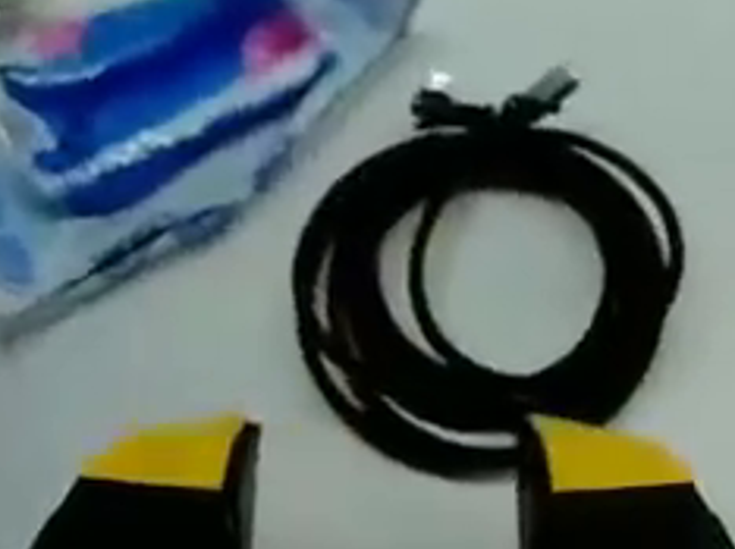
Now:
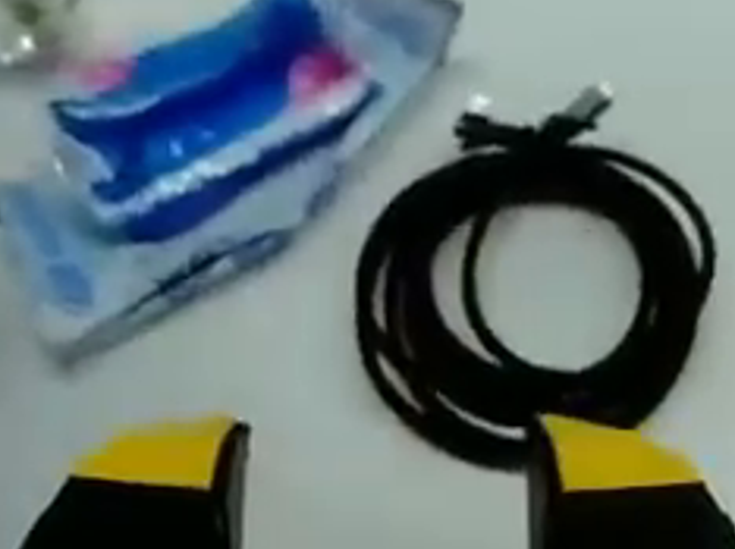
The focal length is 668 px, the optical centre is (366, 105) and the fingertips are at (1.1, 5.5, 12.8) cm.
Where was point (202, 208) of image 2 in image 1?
[147, 181]
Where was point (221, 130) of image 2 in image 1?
[171, 99]
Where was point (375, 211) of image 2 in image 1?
[323, 189]
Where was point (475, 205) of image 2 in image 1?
[429, 189]
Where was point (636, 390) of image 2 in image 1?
[600, 389]
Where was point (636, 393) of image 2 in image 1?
[600, 392]
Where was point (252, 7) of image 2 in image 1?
out of view
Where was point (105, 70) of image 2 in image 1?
[59, 34]
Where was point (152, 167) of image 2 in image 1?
[98, 137]
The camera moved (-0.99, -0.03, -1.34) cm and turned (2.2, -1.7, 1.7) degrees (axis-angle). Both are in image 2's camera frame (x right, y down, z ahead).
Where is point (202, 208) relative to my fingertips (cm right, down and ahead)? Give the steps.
In image 1: (147, 181)
Lens distortion: too large to triangulate
Depth ≈ 25.6 cm
Right of the camera ≈ -6.5 cm
Down from the camera ≈ 4.1 cm
From the fingertips = (right, down, depth) - fingertips = (-6.5, 4.1, 25.6) - (1.1, 5.5, 12.8) = (-7.6, -1.4, 12.8) cm
Between the fingers? no
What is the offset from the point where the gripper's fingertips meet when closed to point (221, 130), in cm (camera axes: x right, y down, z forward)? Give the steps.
In image 1: (171, 99)
Lens distortion: too large to triangulate
Depth ≈ 27.3 cm
Right of the camera = (x - centre x) × depth / focal length = (221 - 366) × 27.3 / 668 = -5.9 cm
Down from the camera = (y - centre y) × depth / focal length = (130 - 105) × 27.3 / 668 = 1.0 cm
From the fingertips = (right, down, depth) - fingertips = (-5.9, 1.0, 27.3) - (1.1, 5.5, 12.8) = (-7.0, -4.5, 14.5) cm
Between the fingers? no
